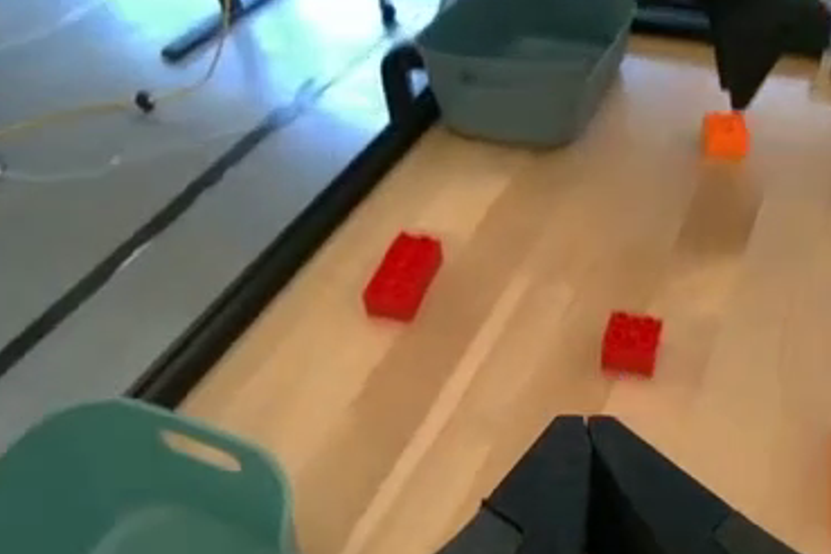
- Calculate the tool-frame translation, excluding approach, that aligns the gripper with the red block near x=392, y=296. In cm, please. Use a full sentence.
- Aligning the claw with the red block near x=392, y=296 in the gripper's frame takes 9.3 cm to the left and 8.9 cm down.
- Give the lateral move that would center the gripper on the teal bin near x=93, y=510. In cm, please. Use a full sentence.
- Centering the tool tip on the teal bin near x=93, y=510 calls for a sideways translation of 22.9 cm to the left.
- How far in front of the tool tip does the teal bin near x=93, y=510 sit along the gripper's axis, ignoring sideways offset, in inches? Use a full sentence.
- The approach-axis offset between the TCP and the teal bin near x=93, y=510 is 8.6 in.
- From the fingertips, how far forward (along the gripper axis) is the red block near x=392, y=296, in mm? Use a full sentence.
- Along where the gripper points, the separation between its tips and the red block near x=392, y=296 is 356 mm.
